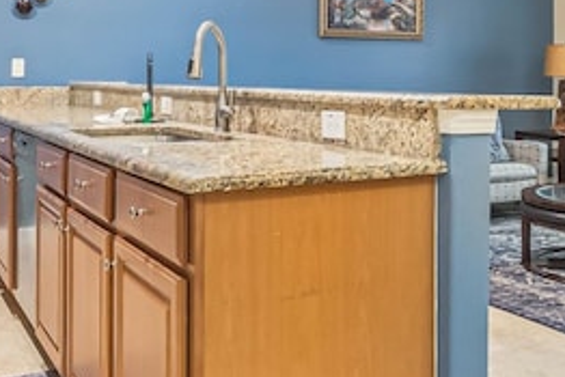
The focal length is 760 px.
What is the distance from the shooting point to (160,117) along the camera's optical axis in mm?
3507

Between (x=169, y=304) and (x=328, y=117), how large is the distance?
77cm

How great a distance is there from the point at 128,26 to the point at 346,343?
3.83m

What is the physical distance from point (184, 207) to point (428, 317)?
66 cm

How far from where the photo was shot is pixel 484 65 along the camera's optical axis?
6.73 m

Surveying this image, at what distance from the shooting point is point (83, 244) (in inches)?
89.6

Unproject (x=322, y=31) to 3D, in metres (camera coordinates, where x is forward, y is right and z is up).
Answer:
(5.85, 0.31, 1.24)

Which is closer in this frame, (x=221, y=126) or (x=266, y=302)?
(x=266, y=302)

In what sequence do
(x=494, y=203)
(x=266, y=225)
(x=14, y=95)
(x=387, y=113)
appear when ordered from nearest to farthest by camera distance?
1. (x=266, y=225)
2. (x=387, y=113)
3. (x=14, y=95)
4. (x=494, y=203)

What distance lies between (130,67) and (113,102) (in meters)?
1.05

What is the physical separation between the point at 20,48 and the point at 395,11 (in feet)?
9.84

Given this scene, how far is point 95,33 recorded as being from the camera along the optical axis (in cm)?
498

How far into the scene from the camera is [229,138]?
2477 millimetres

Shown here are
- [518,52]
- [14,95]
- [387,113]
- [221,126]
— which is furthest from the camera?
[518,52]

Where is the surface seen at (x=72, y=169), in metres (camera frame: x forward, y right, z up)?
(2.38, -0.64, 0.07)

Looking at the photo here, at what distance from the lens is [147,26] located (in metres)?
5.15

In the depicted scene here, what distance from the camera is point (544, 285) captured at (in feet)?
12.8

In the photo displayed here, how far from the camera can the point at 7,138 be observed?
346 centimetres

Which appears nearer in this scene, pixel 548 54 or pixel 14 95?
pixel 14 95

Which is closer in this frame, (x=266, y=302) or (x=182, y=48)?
(x=266, y=302)

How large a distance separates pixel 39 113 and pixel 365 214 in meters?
2.78

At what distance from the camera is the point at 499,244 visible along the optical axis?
484 centimetres

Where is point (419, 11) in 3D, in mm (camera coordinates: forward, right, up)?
(6271, 1164, 1500)
